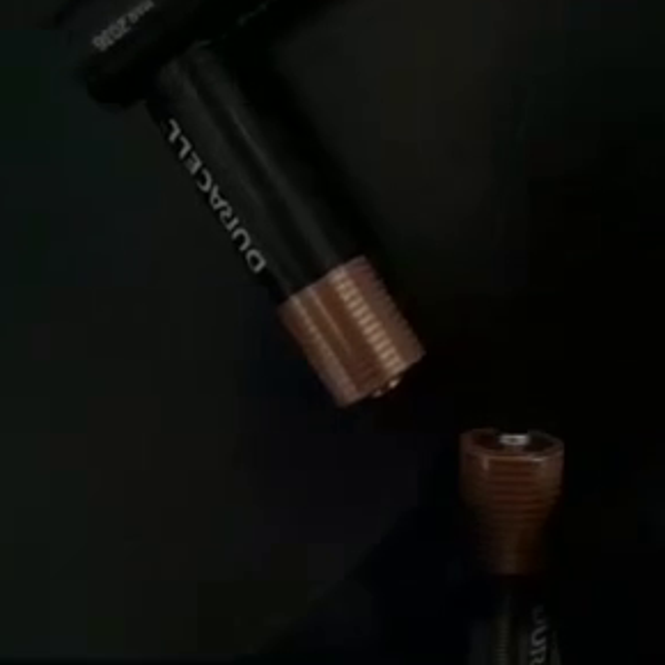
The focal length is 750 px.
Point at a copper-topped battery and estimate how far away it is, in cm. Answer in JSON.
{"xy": [512, 464], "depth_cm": 9.1}
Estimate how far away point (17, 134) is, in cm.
9.5
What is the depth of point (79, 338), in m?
0.100
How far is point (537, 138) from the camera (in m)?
0.087
